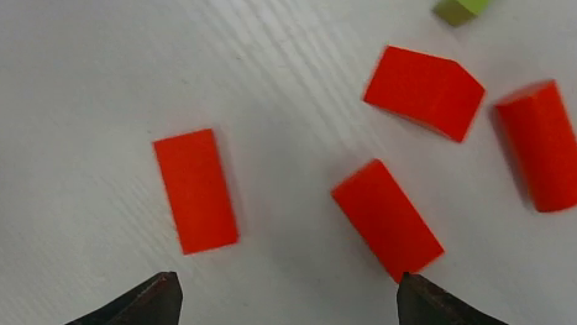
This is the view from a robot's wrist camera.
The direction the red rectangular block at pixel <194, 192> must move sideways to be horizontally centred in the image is right.
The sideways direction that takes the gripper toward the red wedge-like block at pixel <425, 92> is right.
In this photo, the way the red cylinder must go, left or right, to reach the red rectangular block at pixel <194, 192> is left.
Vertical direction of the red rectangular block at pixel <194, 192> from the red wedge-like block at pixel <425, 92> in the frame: down
